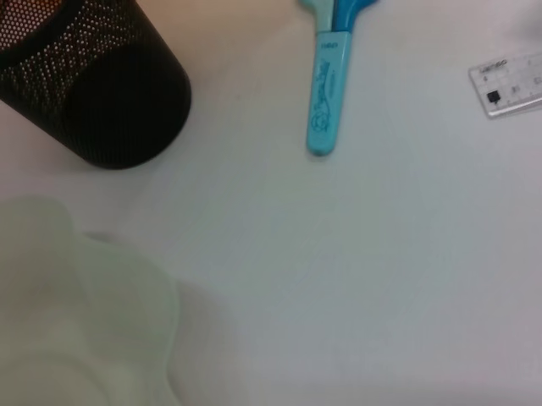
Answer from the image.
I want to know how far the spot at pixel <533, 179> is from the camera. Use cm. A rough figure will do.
23 cm

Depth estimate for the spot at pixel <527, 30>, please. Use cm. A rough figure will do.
25 cm

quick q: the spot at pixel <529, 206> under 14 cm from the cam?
No

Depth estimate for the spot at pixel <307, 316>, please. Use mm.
235 mm

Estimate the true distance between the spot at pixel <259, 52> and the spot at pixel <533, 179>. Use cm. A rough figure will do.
16 cm

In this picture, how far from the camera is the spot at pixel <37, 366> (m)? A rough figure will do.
0.26 m

